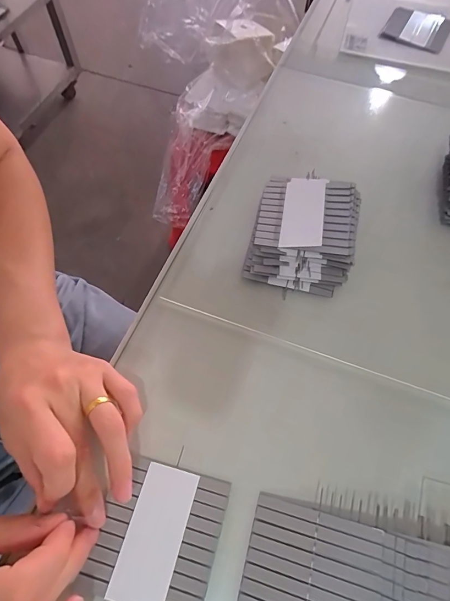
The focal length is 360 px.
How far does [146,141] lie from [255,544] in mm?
1566

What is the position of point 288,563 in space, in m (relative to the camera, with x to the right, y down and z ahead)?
(0.039, 0.162, 0.226)

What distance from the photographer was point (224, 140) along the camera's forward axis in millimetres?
812

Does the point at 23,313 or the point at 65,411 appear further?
the point at 23,313

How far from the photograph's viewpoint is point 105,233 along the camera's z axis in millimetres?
1362

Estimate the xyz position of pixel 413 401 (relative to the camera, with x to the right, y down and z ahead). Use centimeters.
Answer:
(14.3, 7.7, 27.6)

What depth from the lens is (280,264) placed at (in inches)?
12.27

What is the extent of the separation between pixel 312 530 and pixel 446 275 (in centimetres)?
25.2

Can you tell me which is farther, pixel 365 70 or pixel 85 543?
pixel 365 70

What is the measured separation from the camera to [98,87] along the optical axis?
69.07 inches

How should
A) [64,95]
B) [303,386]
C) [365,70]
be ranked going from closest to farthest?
[303,386]
[365,70]
[64,95]

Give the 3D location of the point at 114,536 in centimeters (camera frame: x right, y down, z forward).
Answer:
(-7.0, 15.0, 23.5)

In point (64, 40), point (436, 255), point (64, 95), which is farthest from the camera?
point (64, 95)

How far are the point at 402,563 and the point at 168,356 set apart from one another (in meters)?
0.202

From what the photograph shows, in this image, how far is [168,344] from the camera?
0.297m

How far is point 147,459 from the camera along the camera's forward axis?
10.07 inches

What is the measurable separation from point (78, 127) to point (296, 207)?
1679mm

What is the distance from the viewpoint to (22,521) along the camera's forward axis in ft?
0.700

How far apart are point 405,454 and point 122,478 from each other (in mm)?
196

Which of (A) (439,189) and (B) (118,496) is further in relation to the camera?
(A) (439,189)

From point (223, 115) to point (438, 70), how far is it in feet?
1.472

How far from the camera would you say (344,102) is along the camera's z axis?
0.432m

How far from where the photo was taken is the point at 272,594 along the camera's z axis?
0.720 ft
